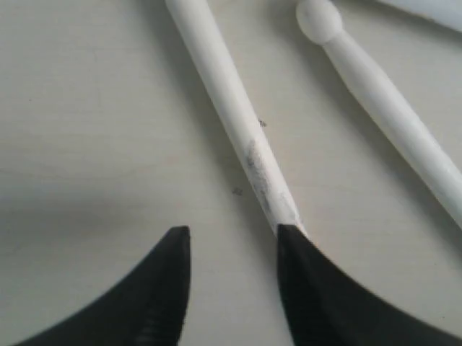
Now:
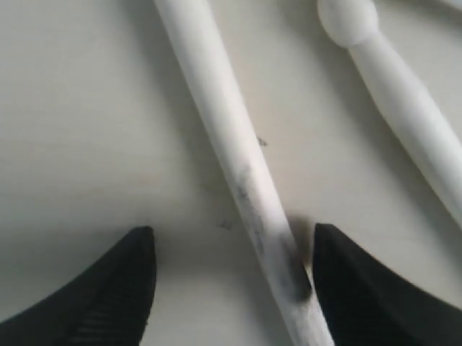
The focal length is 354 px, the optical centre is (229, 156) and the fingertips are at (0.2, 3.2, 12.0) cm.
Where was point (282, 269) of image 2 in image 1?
[284, 219]
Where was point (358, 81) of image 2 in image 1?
[332, 69]
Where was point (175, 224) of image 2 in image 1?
[198, 193]
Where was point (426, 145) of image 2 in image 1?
[388, 115]
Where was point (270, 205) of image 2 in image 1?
[271, 170]
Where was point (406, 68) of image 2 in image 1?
[367, 57]
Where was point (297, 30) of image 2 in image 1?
[283, 34]
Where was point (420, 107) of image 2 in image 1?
[380, 86]
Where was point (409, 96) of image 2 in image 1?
[371, 79]
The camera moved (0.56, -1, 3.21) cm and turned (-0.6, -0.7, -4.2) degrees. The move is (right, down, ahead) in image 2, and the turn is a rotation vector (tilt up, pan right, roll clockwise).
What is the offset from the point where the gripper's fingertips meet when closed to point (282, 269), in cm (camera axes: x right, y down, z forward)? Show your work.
Match in image 1: (284, 219)
Lens distortion: small
Without the rotation = (284, 219) rotated by (0.6, 0.7, 4.2) degrees = (284, 219)
Disparity in y = 219 - 269 = -50 px
Pixels from centre = 219 - 156 = 63 px
Depth = (focal length * move down - pixels from centre * move ahead) / disparity = (354 * (-1) - 63 * 3.21) / (-50) = (-354 - 202.23) / (-50) = -556.23 / (-50) = 11.1 cm
Right of the camera = (x - centre x) * depth / focal length = (282 - 229) * 11.1 / 354 = 1.7 cm
Down from the camera = (y - centre y) * depth / focal length = (269 - 156) * 11.1 / 354 = 3.5 cm
Offset = (right, down, depth) - fingertips = (1.7, 3.5, 11.1) - (0.2, 3.2, 12.0) = (1.5, 0.3, -0.9) cm
If I closed now, would that point be between the fingertips? yes
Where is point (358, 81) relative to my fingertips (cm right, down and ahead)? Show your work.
Match in image 1: (332, 69)
Lens distortion: small
Without the rotation = (332, 69) rotated by (0.6, 0.7, 4.2) degrees = (343, 73)
Disparity in x = 343 - 358 = -15 px
Pixels from centre = 343 - 229 = 114 px
Depth = (focal length * move right - pixels from centre * move ahead) / disparity = (354 * 0.56 - 114 * 3.21) / (-15) = (198.24 - 365.94) / (-15) = -167.7 / (-15) = 11.2 cm
Right of the camera = (x - centre x) * depth / focal length = (358 - 229) * 11.2 / 354 = 4.1 cm
Down from the camera = (y - centre y) * depth / focal length = (81 - 156) * 11.2 / 354 = -2.4 cm
Offset = (right, down, depth) - fingertips = (4.1, -2.4, 11.2) - (0.2, 3.2, 12.0) = (3.9, -5.6, -0.8) cm
If I closed now, would that point be between the fingertips? no
